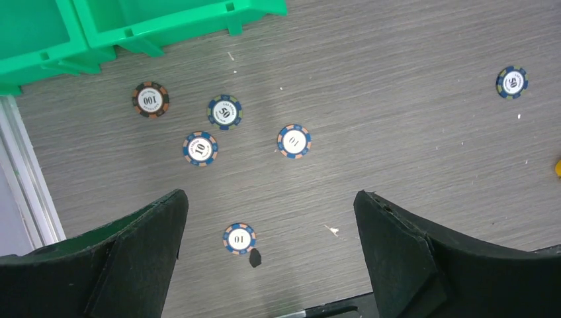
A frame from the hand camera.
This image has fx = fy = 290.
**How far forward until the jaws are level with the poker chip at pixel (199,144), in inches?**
Around 5.8 in to go.

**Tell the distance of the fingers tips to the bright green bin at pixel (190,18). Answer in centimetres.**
I estimate 18.1 cm.

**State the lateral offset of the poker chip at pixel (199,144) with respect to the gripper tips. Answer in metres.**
Estimate: 0.092 m to the left.

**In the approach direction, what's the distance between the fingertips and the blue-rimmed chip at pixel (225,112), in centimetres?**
Around 17.3 cm to go.

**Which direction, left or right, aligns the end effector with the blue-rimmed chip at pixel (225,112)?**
Left, judging by the image.

